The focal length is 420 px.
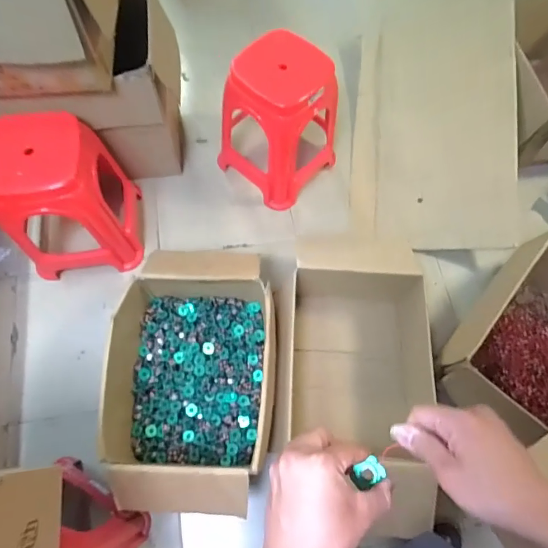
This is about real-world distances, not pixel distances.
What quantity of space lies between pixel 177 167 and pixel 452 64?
3.669 feet

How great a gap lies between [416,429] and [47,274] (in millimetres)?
1433

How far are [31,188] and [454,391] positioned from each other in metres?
1.305

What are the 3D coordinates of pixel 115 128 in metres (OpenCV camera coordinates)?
(-0.505, -0.462, 1.347)

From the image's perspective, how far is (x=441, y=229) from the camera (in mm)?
1553

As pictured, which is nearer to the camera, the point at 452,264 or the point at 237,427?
the point at 237,427

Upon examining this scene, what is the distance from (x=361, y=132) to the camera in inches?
68.18

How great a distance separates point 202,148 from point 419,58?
93.7cm

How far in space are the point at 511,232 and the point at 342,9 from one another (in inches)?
53.57

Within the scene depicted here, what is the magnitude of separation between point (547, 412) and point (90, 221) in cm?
151.8

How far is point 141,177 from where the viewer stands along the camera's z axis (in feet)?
5.114

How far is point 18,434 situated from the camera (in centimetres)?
132.8

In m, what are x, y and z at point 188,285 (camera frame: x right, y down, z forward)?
(-0.265, 0.036, 1.317)

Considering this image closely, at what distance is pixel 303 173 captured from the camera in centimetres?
158.9

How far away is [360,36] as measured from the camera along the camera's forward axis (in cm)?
183.4

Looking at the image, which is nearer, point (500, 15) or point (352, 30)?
point (500, 15)

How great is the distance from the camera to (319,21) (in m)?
2.042

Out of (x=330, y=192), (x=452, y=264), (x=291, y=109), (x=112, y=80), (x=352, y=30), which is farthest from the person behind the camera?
(x=352, y=30)

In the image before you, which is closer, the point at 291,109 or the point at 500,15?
the point at 291,109

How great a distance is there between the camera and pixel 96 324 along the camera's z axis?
145.6 centimetres

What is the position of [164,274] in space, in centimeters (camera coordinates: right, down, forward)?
(-30.9, 0.2, 118.9)

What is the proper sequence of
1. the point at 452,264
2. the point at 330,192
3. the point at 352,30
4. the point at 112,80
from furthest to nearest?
1. the point at 352,30
2. the point at 330,192
3. the point at 452,264
4. the point at 112,80

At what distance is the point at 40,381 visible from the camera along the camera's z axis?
1.355 meters
